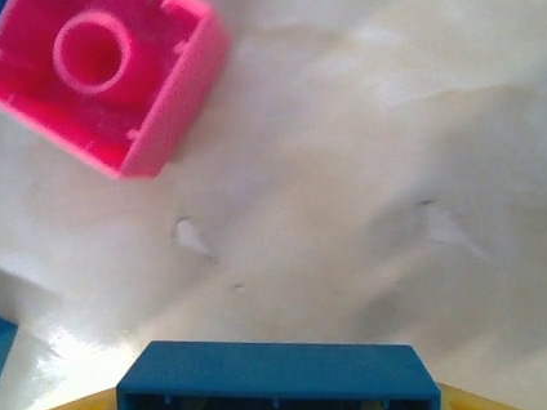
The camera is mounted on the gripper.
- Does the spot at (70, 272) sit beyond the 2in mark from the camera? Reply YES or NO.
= YES
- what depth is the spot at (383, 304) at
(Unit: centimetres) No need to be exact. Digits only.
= 10
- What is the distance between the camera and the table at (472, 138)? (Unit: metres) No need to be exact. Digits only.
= 0.10
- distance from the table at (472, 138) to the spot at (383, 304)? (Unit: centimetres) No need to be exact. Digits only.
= 4
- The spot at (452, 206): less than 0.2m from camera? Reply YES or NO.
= YES
